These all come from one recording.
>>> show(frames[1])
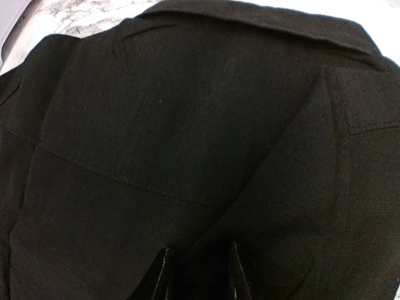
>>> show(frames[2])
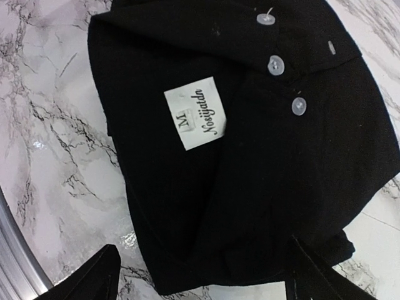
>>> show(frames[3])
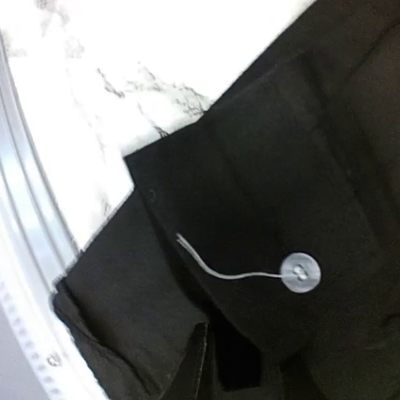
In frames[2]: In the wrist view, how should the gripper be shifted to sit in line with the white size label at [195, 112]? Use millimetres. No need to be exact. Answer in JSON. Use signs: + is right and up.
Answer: {"right_mm": -1, "up_mm": 57}
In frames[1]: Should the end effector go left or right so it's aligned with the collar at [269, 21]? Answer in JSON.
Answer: {"result": "right"}
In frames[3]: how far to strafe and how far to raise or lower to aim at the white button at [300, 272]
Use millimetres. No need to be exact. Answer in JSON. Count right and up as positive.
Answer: {"right_mm": 27, "up_mm": 5}
